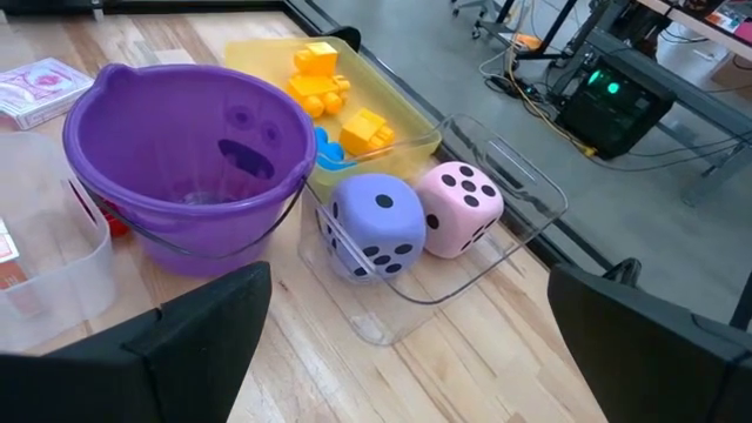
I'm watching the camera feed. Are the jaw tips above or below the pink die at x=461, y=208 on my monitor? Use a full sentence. In the photo, the jaw tips are below the pink die at x=461, y=208.
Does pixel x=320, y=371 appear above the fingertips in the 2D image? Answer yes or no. No.
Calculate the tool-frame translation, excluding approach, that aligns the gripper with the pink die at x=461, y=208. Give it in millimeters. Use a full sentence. In the gripper frame, pointing the fingers straight at the pink die at x=461, y=208 calls for a shift of 75 millimeters right and 76 millimeters down.
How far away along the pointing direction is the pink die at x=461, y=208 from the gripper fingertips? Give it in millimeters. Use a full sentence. To be level with the pink die at x=461, y=208, the gripper must still advance 268 millimeters.
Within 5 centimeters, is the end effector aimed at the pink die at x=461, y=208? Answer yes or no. No
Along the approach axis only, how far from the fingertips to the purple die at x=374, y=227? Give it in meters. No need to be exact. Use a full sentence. Depth-wise, along the approach, the purple die at x=374, y=227 lies in front of the fingers by 0.21 meters.
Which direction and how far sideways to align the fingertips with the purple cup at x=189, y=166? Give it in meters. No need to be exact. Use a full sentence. Taken left-right from the claw, the purple cup at x=189, y=166 is located 0.19 meters left.
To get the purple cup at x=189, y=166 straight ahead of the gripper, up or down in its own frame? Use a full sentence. In the gripper's frame, pointing straight at the purple cup at x=189, y=166 requires the gripper to move down.
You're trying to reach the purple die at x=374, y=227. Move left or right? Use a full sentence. The purple die at x=374, y=227 is positioned to the gripper's left.
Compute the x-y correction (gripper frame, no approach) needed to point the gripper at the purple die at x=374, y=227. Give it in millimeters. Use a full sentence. The sideways and vertical offset from the gripper's axis to the purple die at x=374, y=227 is 13 millimeters left and 73 millimeters down.
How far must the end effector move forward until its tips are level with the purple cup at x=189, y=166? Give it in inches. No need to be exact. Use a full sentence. Along the tool axis, the purple cup at x=189, y=166 sits beyond the tool tip by 11 inches.
